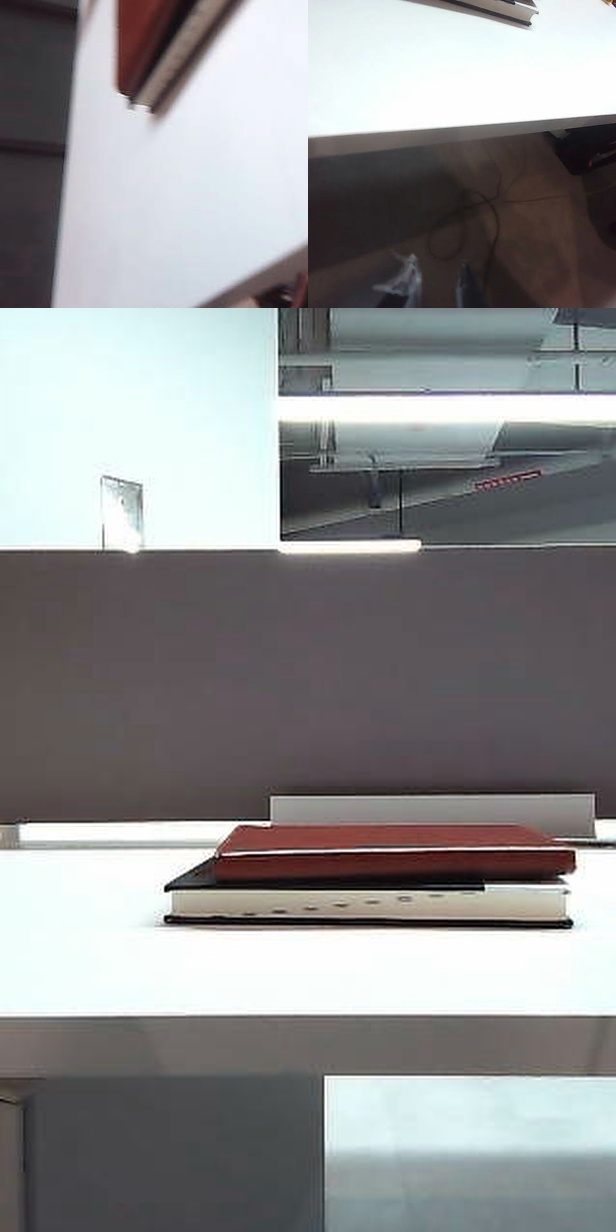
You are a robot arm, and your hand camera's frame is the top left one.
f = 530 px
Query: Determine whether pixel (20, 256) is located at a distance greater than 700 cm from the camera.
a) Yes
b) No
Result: b) No
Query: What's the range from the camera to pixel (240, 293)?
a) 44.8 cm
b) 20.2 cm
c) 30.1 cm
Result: c) 30.1 cm
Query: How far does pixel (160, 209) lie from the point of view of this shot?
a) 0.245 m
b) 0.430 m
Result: b) 0.430 m
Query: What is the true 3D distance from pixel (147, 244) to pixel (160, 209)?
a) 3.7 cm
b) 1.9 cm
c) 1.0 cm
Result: a) 3.7 cm
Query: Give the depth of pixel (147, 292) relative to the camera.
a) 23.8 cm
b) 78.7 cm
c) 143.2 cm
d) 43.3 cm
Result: d) 43.3 cm
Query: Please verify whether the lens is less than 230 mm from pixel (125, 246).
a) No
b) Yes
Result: a) No
